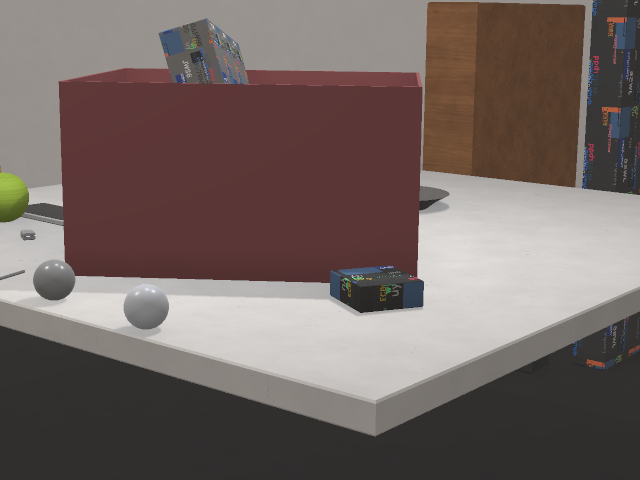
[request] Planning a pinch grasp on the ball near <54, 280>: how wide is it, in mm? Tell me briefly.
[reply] roughly 41 mm
